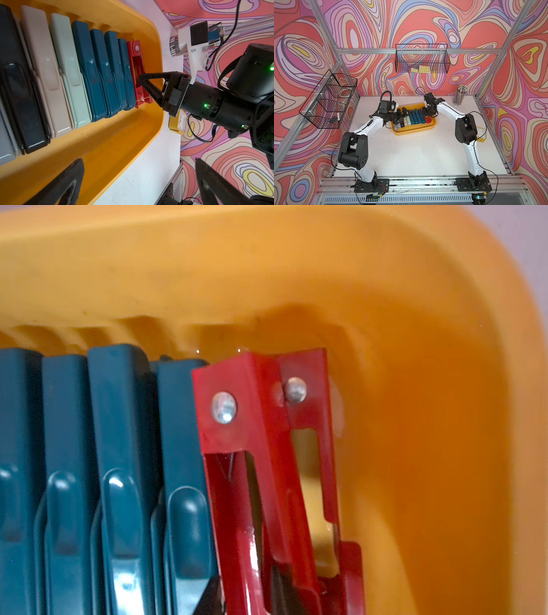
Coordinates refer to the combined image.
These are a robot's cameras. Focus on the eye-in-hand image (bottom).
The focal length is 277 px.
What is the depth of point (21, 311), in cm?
12.0
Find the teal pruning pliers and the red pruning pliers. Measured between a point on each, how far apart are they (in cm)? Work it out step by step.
Teal pruning pliers: at (183, 452), depth: about 11.1 cm
Red pruning pliers: at (241, 459), depth: about 10.1 cm
Offset in the image plane: about 2.4 cm
Depth offset = 11.1 - 10.1 = 1.0 cm
Distance = sqrt(offset in the image plane^2 + depth offset^2) = sqrt(2.4^2 + 1.0^2) = 2.6 cm
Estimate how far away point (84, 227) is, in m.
0.075
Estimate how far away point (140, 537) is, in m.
0.114
